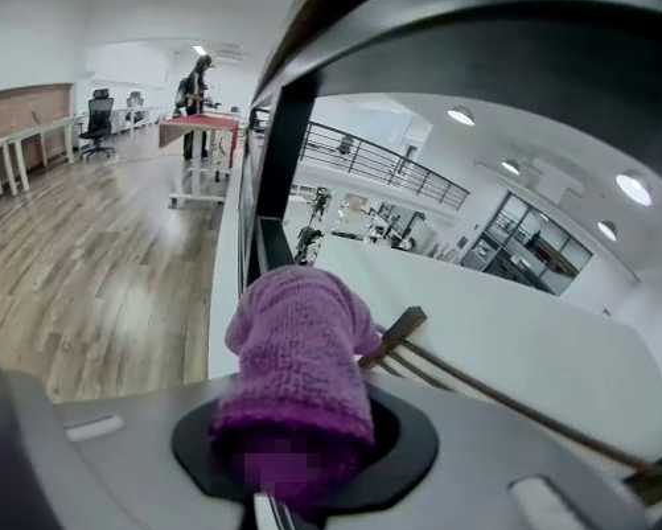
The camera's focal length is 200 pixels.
[INFO] the point at (332, 268) camera depth (feet): 10.2
[INFO] further back: the point at (484, 299) or the point at (383, 305): point at (383, 305)
[INFO] the point at (364, 361) vs the point at (332, 114) closest: point at (364, 361)
[INFO] depth at the point at (399, 204) (feet): 18.0
[INFO] the point at (365, 144) depth (from camera) (feet): 18.0
